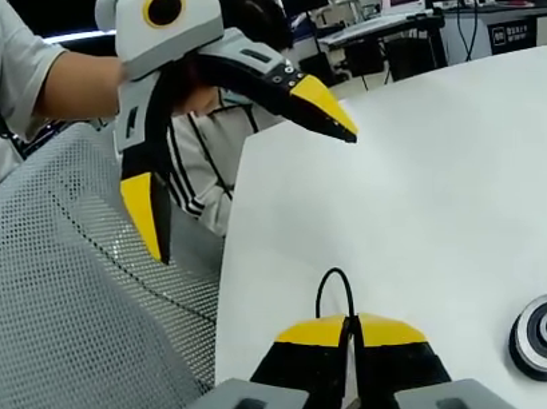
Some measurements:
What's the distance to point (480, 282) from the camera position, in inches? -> Around 5.0 inches
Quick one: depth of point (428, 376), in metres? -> Around 0.057 metres
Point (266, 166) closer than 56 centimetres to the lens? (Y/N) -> Y
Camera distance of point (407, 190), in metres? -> Around 0.222 metres
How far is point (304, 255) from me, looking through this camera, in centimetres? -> Around 21.8 centimetres
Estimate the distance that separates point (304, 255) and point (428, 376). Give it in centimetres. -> Around 16.1 centimetres
